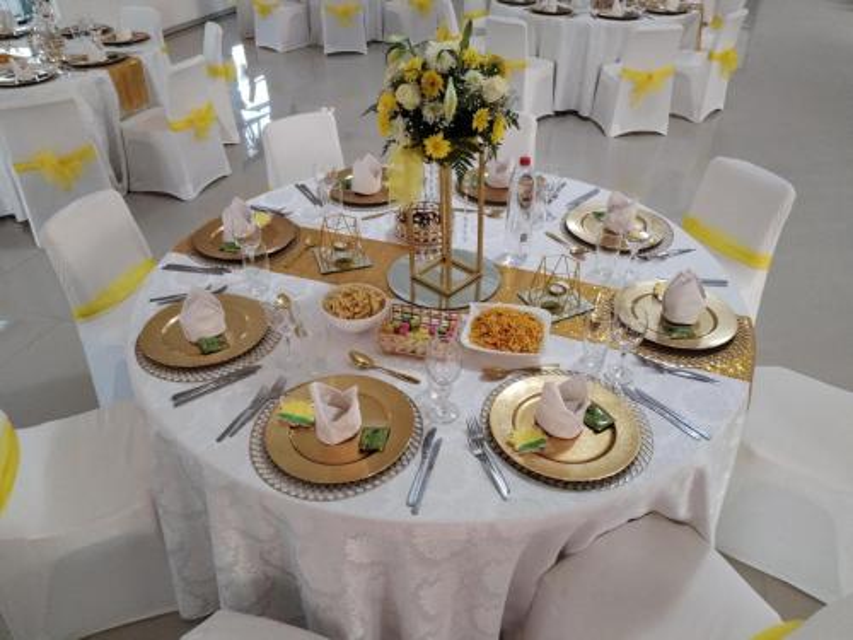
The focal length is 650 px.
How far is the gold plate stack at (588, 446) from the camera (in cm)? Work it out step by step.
Edges: (484, 430), (651, 430)
Actual span ≈ 35.4 cm
Span in pixels = 651 - 484 = 167 px
Distance = focal length × actual span / span in pixels = 650 × 35.4 / 167 = 137.8 cm
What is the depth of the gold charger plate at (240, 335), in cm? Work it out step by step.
Edges: (136, 346), (268, 320)
Actual span ≈ 34.7 cm
Span in pixels = √((268 - 136)² + (346 - 320)²) = 135 px
Distance = focal length × actual span / span in pixels = 650 × 34.7 / 135 = 167.1 cm
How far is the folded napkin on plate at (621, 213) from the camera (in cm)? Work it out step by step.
Edges: (623, 193), (615, 234)
Actual span ≈ 13.2 cm
Span in pixels = √((623 - 615)² + (234 - 193)²) = 42 px
Distance = focal length × actual span / span in pixels = 650 × 13.2 / 42 = 204.3 cm
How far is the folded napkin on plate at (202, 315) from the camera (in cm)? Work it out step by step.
Edges: (195, 288), (195, 343)
Actual span ≈ 13.9 cm
Span in pixels = 343 - 288 = 55 px
Distance = focal length × actual span / span in pixels = 650 × 13.9 / 55 = 164.3 cm
